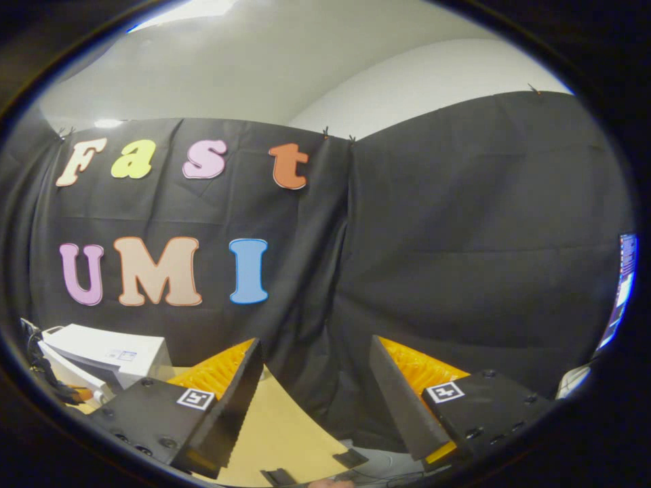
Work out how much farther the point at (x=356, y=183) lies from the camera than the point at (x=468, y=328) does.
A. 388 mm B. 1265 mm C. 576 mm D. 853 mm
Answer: C
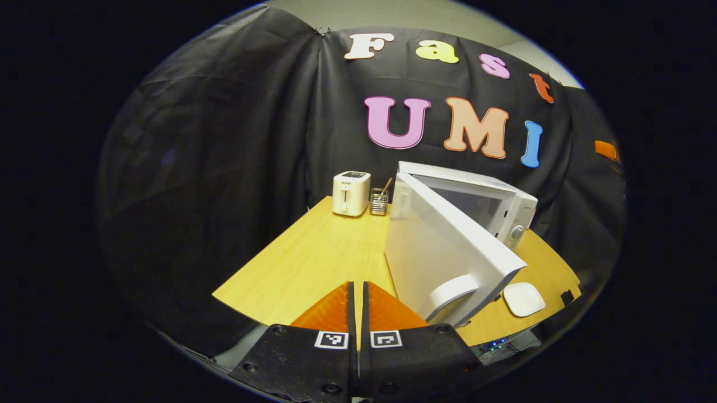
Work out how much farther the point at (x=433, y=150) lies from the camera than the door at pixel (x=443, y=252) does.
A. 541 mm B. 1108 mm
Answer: A
